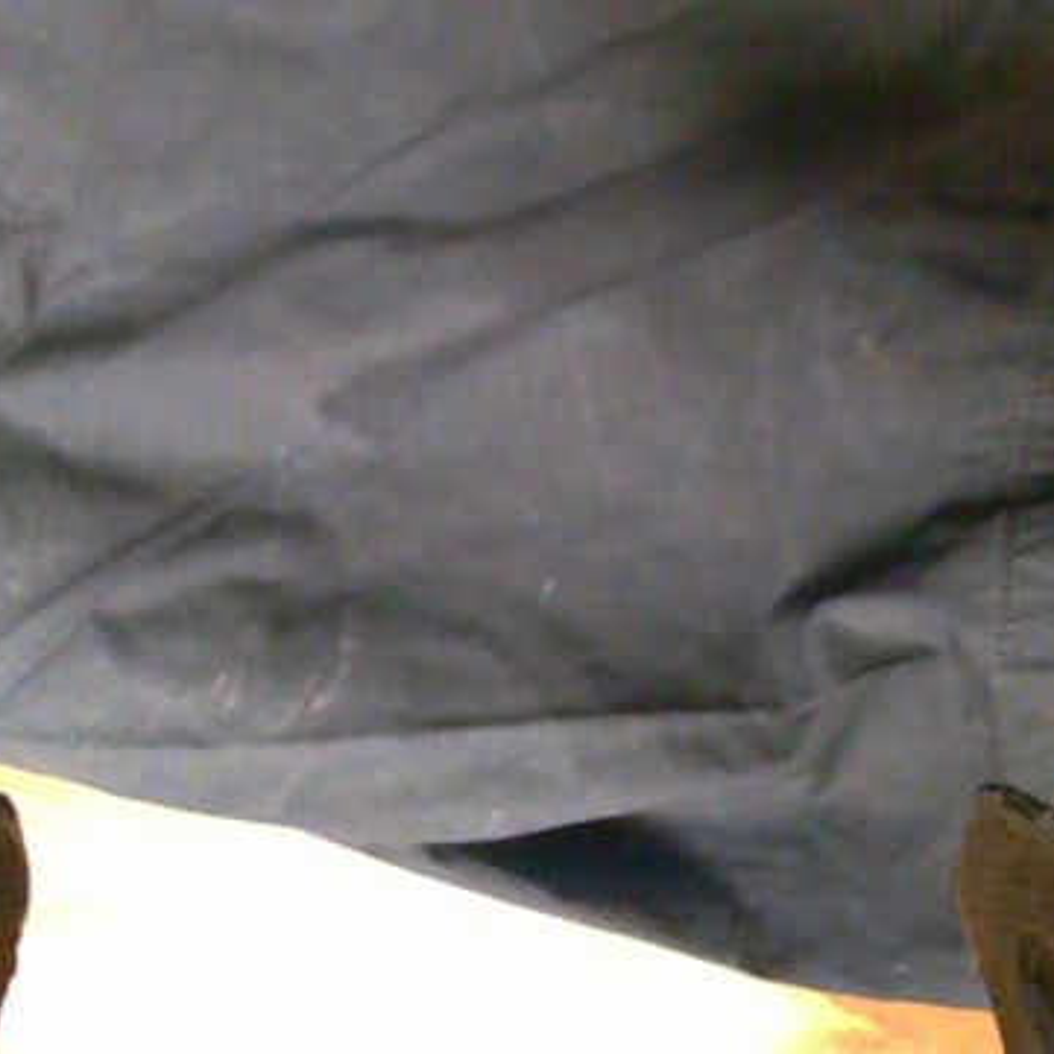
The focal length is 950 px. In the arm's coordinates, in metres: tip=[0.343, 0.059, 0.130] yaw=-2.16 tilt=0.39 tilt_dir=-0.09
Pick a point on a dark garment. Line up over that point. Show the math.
Dark garment: pixel (428, 425)
Where the gripper would land: (598, 618)
Gap right in the picture ~ -0.042 m
Gap up in the picture ~ 0.047 m
Picture right, in the arm's axes = (cos(yaw), sin(yaw)) = (cos(-2.16), sin(-2.16)) = (-0.556, -0.831)
Picture up, in the arm's axes = (-sin(yaw), cos(yaw)) = (0.831, -0.556)
Move = gap right * picture right + gap up * picture up = -0.042 * (-0.556, -0.831) + 0.047 * (0.831, -0.556) = (0.062, 0.009) m
New position = tip + move = (0.343, 0.059) + (0.062, 0.009) = (0.405, 0.068) m
Length of the move = sqrt(0.062**2 + 0.009**2) = 0.063 m
Lined up before moving (within 0.02 m)? 0.063 >= 0.02, so no
